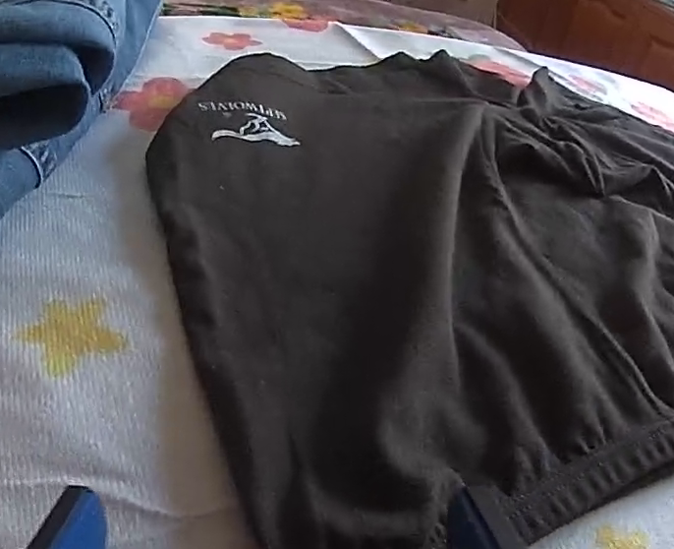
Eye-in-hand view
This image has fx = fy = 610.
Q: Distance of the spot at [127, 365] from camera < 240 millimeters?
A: yes
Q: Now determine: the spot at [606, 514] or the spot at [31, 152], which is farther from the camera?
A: spot at [31, 152]
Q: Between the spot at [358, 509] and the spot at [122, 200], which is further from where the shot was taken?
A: spot at [122, 200]
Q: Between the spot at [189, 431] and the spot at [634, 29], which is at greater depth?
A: spot at [634, 29]
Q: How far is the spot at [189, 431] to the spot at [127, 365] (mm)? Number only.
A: 26
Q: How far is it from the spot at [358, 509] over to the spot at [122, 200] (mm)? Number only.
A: 138
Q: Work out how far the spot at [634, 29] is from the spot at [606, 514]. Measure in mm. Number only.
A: 1795
